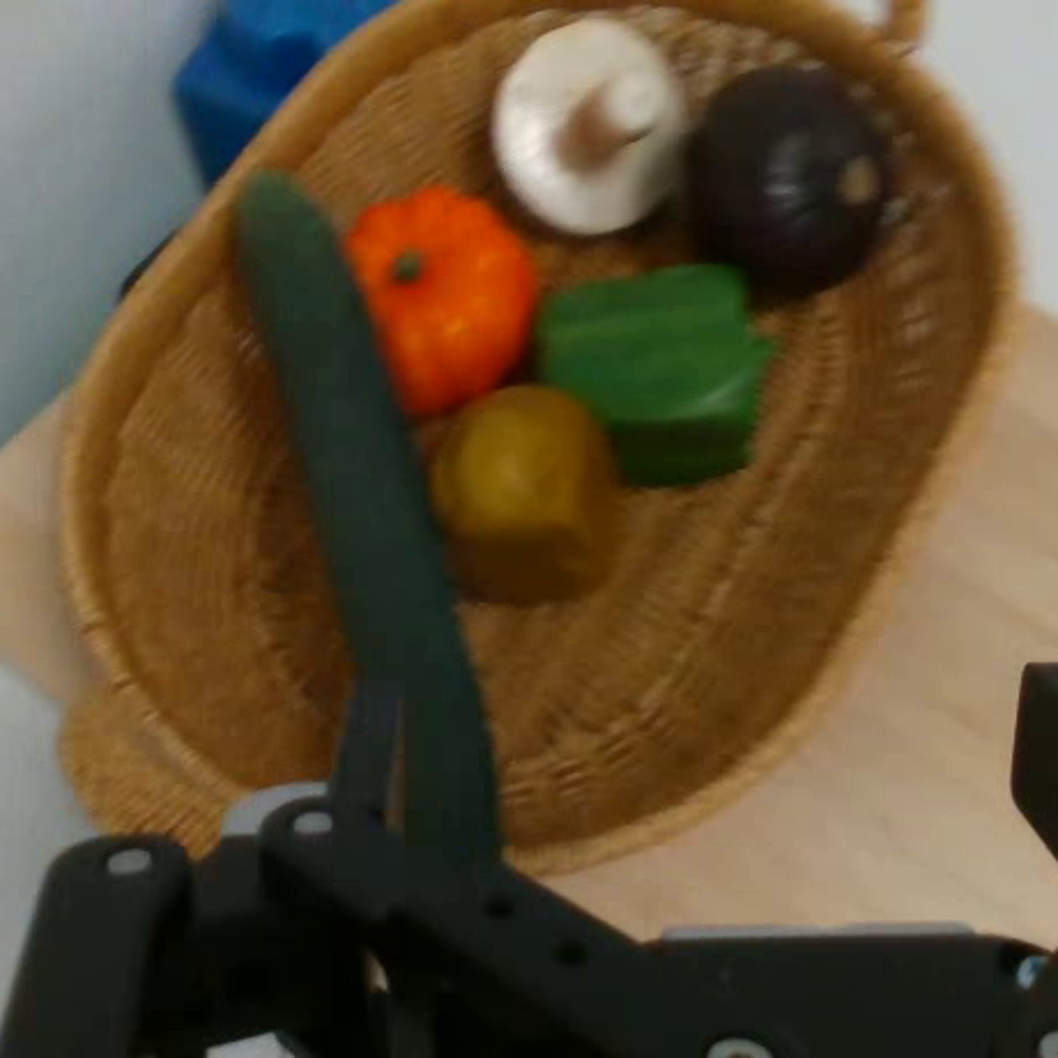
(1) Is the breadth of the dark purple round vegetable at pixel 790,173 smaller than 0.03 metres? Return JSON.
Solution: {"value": false}
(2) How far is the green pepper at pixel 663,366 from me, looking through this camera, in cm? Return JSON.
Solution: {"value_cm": 46.3}
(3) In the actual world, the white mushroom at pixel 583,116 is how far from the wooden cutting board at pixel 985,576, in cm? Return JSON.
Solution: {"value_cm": 22.0}
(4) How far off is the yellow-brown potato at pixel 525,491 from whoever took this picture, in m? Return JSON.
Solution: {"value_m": 0.416}
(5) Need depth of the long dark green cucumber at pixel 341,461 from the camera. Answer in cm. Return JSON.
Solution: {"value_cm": 42.2}
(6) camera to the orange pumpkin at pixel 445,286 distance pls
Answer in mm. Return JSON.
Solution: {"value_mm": 483}
